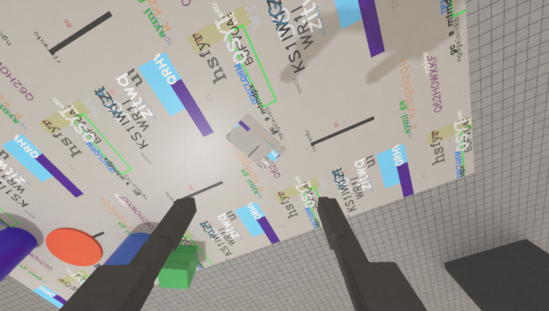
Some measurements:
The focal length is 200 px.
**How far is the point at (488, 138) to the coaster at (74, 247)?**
185.5cm

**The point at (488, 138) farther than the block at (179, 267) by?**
79.4cm

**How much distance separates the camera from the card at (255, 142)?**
31.7cm

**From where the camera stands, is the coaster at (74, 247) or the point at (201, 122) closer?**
the point at (201, 122)

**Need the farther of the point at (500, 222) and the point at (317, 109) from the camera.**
the point at (500, 222)

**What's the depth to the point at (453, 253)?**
153.2cm

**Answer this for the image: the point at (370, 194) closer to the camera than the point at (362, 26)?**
no

